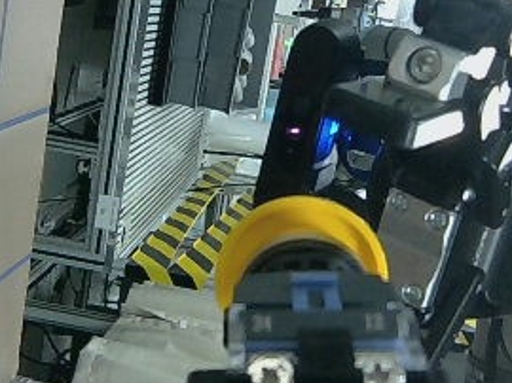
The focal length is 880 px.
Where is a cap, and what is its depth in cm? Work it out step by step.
Position in the image: (302, 241)
Endpoints: (216, 263), (372, 230)
Span in pixels = √((372 − 216)² + (263 − 230)²) = 159 px
True span ≈ 3.5 cm
Distance = focal length × true span ÷ span in pixels = 880 × 3.5 ÷ 159 = 19.4 cm
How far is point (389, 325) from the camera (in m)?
0.133
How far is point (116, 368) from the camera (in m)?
2.226
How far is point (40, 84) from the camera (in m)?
1.325
